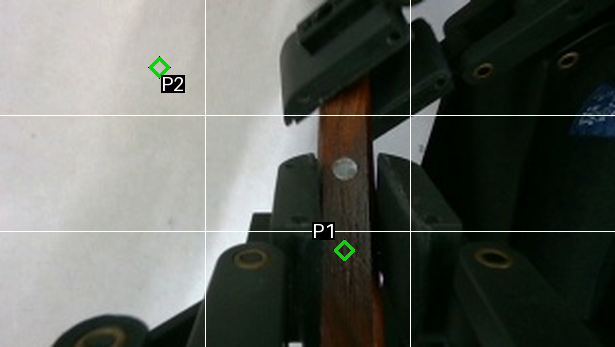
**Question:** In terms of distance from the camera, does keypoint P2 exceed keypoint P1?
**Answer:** yes

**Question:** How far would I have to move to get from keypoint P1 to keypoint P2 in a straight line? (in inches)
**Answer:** around 4.5 inches

